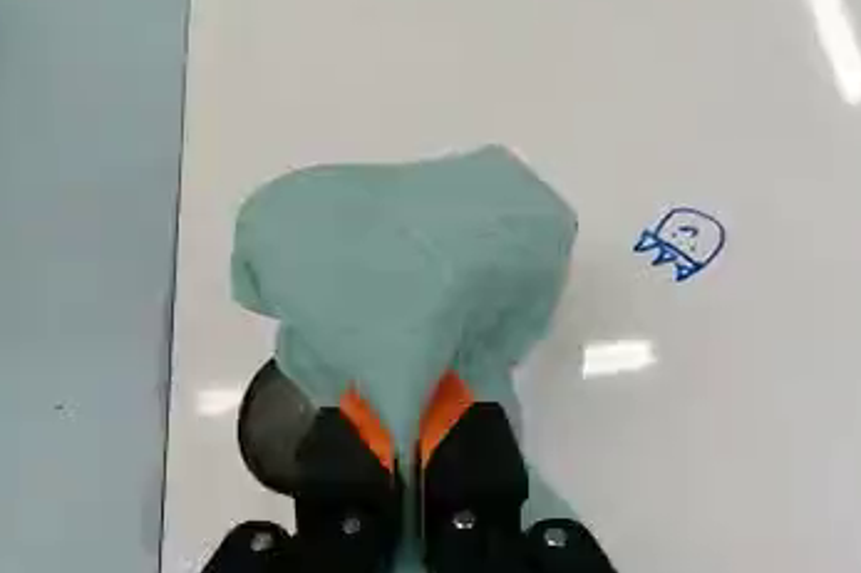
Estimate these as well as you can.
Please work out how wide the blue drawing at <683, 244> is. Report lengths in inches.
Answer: 1.5in.
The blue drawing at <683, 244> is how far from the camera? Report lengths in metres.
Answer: 0.331m.
